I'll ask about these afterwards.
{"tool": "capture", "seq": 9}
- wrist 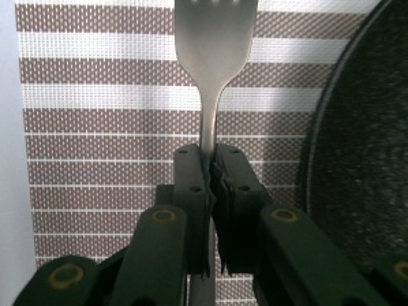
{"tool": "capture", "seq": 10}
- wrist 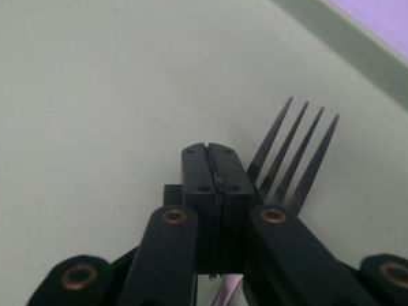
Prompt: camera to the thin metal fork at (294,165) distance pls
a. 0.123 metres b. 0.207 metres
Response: a

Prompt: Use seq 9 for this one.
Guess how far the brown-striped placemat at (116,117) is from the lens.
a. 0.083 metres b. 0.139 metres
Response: b

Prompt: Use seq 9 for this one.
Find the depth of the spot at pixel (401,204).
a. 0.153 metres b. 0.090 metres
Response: a

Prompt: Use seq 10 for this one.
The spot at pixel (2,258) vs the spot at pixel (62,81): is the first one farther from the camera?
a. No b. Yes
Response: a

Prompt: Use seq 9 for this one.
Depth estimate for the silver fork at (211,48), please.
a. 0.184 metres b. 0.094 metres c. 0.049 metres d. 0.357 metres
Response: b

